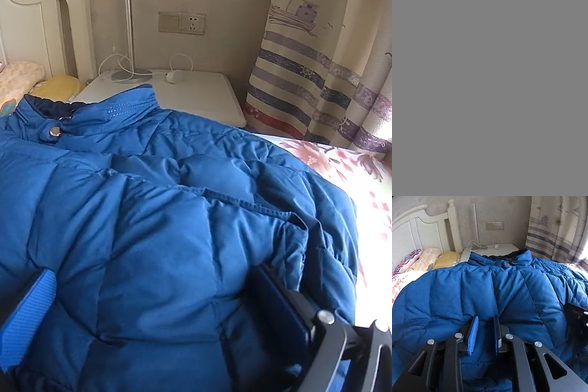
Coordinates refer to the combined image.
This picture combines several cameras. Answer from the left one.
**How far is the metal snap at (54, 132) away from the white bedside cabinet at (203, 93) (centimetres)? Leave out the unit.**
60.0

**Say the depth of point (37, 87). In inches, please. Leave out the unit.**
27.6

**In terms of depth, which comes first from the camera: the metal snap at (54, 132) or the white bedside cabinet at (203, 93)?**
metal snap

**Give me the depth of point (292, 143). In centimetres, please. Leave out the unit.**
27.7

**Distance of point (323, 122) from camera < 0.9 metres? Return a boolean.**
true

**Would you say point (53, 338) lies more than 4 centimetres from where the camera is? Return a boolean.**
true

